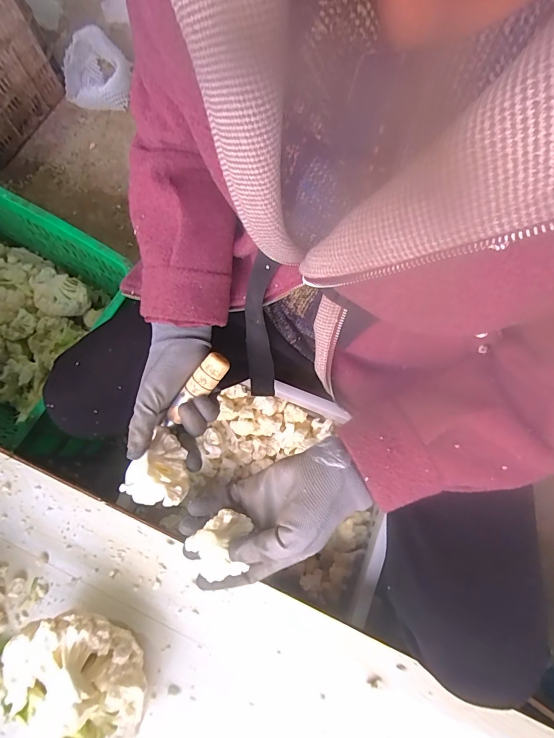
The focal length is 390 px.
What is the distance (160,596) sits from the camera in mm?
421

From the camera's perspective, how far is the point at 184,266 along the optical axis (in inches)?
14.99

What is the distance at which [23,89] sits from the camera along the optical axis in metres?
0.970

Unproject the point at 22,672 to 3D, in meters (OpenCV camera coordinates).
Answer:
(-0.230, 0.275, 0.348)

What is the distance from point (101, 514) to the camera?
0.450 meters

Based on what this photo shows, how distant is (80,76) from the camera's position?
1059 millimetres

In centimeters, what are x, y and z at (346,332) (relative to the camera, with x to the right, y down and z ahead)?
(6.3, -3.3, 35.0)

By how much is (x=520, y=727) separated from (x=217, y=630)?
31.5cm

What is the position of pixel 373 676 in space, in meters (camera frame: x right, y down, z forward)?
(0.100, 0.318, 0.396)

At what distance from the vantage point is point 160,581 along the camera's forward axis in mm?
426

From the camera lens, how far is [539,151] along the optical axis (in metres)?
0.128

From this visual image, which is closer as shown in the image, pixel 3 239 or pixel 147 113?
pixel 147 113

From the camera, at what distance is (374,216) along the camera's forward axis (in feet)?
0.568

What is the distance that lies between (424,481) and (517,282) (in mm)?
178

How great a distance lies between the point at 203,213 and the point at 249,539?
0.297m

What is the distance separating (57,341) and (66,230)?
0.283 meters

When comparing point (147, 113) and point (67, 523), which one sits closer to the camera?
point (147, 113)

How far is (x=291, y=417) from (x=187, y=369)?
24.0 cm

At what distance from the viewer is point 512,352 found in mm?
301

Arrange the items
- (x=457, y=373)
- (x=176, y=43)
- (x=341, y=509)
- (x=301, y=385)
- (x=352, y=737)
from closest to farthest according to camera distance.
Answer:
(x=176, y=43), (x=341, y=509), (x=457, y=373), (x=352, y=737), (x=301, y=385)

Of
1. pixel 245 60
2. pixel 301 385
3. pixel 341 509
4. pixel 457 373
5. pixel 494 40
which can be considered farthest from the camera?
pixel 301 385

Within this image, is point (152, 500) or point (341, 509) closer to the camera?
point (341, 509)

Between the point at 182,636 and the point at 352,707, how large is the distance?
189 millimetres
